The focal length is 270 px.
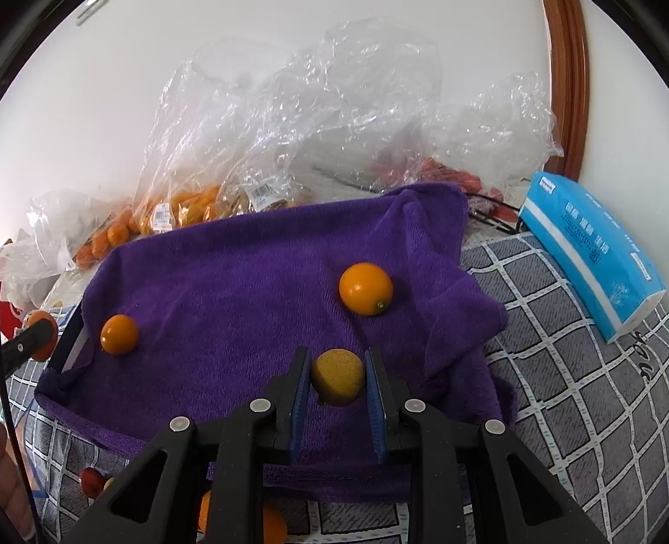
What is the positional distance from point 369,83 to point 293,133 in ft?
0.291

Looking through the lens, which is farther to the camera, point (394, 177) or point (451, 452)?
point (394, 177)

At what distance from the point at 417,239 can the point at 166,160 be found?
324mm

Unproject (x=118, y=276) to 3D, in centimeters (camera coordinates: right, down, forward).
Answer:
(-23.8, 0.1, 22.3)

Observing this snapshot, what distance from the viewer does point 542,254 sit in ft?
0.577

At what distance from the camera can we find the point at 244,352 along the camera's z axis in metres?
0.159

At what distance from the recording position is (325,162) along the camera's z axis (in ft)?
0.804

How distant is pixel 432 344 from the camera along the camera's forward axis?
128 millimetres

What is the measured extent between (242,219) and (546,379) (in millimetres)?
268

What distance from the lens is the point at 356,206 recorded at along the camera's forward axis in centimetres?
22.5

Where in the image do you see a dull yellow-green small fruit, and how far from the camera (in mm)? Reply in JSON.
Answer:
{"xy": [337, 375], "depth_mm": 100}

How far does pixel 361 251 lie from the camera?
21.4 centimetres

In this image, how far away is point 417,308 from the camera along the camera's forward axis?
0.159 meters

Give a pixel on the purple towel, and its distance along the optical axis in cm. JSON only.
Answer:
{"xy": [229, 287], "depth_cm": 20.7}

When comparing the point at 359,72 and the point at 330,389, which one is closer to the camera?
the point at 330,389

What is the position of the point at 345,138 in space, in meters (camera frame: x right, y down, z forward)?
(0.010, -0.123, 0.224)

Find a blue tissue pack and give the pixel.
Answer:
(592, 257)

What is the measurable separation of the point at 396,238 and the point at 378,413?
15.0cm

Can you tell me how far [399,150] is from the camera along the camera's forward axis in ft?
0.749

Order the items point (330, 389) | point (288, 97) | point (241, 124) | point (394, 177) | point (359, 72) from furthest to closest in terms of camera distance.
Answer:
point (241, 124)
point (394, 177)
point (288, 97)
point (359, 72)
point (330, 389)

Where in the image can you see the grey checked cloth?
(569, 382)
